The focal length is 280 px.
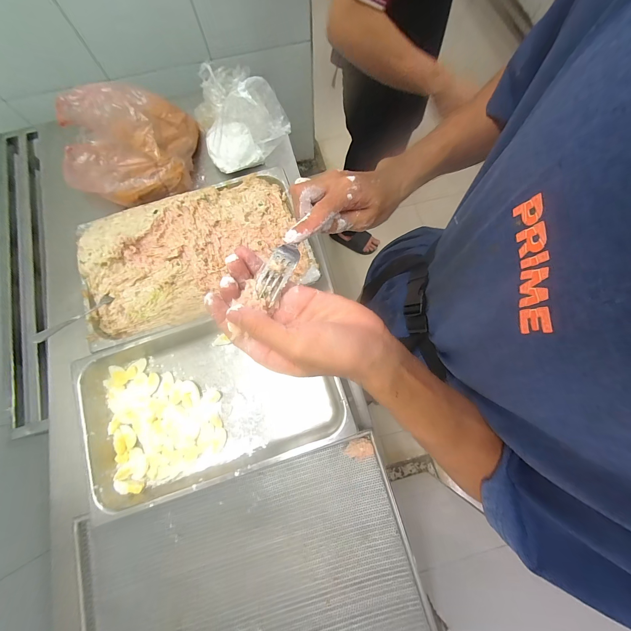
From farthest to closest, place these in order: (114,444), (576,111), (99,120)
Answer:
(99,120), (114,444), (576,111)

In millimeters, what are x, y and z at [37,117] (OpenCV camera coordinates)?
(-1298, -925, 1294)

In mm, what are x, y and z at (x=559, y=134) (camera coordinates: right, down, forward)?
(161, -120, 183)

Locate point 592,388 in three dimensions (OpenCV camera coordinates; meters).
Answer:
(0.167, 0.044, 0.167)

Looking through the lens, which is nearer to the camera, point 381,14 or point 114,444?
point 381,14

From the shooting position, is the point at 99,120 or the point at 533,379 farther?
the point at 99,120

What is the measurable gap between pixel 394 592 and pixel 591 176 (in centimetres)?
71.7

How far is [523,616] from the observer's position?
516 millimetres

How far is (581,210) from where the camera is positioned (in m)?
0.165

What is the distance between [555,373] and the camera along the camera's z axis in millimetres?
187

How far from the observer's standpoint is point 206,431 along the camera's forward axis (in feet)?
1.880

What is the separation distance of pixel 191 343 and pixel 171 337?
0.206 ft

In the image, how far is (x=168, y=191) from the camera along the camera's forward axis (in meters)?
0.742

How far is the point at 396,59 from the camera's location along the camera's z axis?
554 millimetres

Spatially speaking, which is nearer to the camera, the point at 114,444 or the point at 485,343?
the point at 485,343

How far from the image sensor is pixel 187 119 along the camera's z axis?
2.574ft

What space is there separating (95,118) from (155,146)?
0.172m

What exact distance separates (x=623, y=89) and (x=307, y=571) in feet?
2.513

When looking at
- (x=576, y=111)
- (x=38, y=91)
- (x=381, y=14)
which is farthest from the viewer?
(x=38, y=91)

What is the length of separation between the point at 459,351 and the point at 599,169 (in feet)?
0.632

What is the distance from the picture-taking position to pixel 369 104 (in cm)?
101.2

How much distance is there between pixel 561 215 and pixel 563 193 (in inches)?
0.54

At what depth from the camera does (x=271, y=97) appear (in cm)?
67.3
